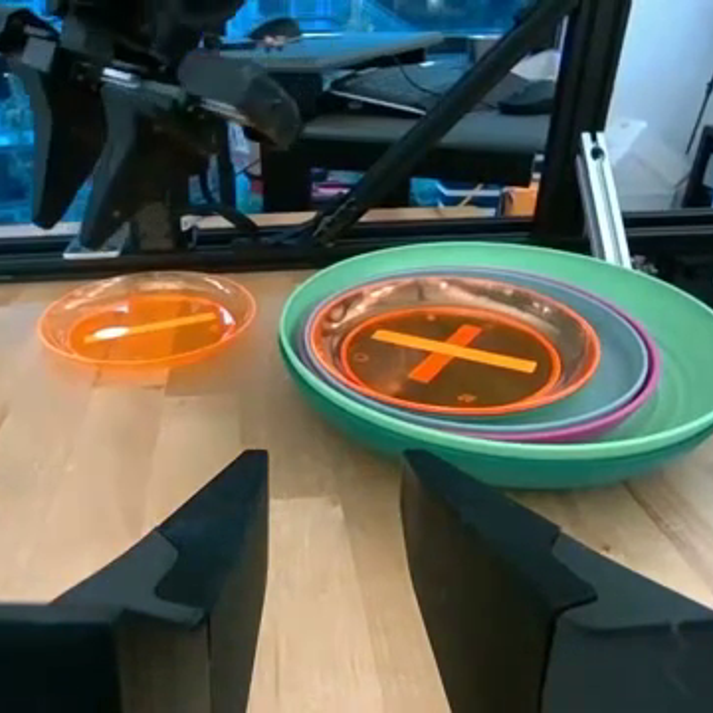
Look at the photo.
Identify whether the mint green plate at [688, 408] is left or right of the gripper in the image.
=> right
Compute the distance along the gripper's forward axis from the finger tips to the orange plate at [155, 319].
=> 370 millimeters
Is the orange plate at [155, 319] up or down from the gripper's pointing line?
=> down
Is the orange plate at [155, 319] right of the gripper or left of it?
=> left
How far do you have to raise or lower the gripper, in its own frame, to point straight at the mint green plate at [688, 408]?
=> 68 millimeters down
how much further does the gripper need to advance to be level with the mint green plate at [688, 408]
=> 181 millimeters
